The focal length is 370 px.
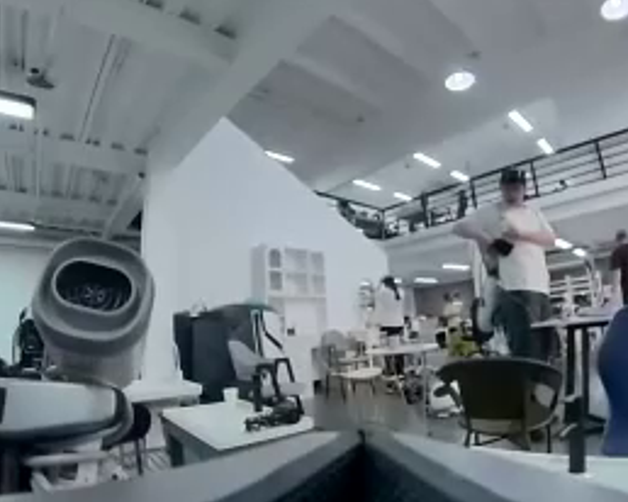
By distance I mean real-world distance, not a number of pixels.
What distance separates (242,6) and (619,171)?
254.48 inches

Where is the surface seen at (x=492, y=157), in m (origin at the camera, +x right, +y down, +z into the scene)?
(4.363, -2.347, 8.164)

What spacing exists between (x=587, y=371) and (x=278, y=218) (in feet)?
13.261

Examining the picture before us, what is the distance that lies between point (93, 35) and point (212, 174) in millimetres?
2572

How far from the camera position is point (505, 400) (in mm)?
1229

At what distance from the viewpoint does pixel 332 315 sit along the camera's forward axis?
5222 millimetres

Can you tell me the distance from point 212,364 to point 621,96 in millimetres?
7583

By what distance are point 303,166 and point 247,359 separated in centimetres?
769.1

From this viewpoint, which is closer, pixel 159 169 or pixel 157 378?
pixel 157 378

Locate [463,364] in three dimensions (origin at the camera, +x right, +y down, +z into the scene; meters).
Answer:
(0.577, 0.449, 1.316)

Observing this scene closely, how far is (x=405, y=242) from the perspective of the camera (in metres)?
7.738

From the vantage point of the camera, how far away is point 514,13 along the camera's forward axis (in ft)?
16.863

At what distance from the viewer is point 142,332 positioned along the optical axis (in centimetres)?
20.8

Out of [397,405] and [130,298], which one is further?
[397,405]

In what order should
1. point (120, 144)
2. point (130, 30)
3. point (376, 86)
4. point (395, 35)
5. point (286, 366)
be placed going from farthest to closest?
point (376, 86), point (395, 35), point (120, 144), point (286, 366), point (130, 30)

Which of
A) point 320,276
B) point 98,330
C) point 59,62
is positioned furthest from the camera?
point 320,276

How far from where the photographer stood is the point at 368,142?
8654mm

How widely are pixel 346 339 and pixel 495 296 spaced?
2.400 metres

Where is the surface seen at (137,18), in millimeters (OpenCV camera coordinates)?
(-1022, -1284, 1797)

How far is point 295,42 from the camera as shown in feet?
6.157

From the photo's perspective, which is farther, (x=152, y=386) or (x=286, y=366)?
(x=286, y=366)

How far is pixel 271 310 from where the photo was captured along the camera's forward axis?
329.5 cm

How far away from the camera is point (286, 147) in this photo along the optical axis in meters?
9.083
